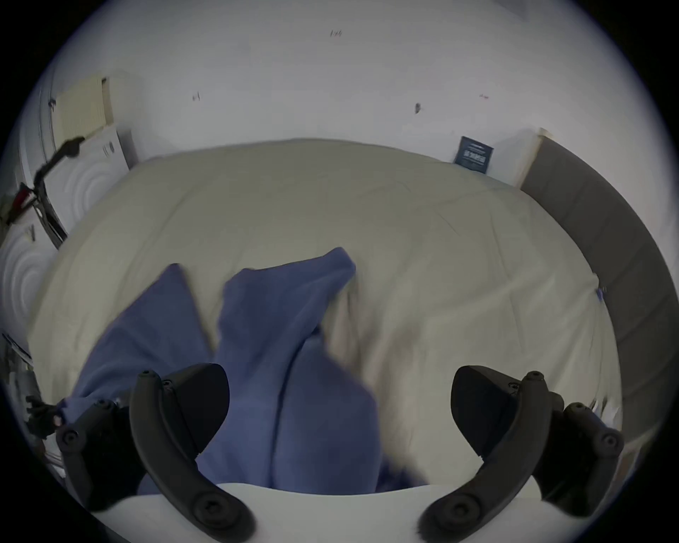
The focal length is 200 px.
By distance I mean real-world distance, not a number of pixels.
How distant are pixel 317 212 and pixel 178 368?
301 mm

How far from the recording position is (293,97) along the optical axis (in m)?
0.578

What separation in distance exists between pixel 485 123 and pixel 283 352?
1.038m

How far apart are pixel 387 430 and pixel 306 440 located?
73 mm

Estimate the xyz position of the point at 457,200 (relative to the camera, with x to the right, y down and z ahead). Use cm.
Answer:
(28.2, -17.1, 40.9)

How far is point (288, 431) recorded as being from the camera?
0.134 metres

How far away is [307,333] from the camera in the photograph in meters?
0.194

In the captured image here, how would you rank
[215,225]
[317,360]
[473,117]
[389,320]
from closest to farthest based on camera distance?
[317,360] → [389,320] → [215,225] → [473,117]

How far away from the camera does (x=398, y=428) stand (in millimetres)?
146

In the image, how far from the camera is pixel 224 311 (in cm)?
19.7

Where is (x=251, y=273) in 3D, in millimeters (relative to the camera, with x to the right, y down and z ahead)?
(-108, 2, 229)

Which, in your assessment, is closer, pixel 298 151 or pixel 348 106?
pixel 298 151

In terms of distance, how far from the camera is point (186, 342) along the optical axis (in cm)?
17.2

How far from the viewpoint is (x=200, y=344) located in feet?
0.571

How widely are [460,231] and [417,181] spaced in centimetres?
19.9

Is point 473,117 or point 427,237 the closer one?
point 427,237

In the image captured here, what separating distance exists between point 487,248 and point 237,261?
0.417m

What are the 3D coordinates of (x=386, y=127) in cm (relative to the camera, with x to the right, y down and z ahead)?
(18.5, -57.8, 65.4)

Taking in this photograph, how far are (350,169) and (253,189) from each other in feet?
0.798

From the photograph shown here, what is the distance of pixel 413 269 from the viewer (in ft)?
0.862

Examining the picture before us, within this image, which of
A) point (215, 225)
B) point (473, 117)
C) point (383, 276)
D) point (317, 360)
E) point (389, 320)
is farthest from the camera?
point (473, 117)

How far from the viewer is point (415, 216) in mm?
343

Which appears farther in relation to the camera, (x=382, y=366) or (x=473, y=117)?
(x=473, y=117)
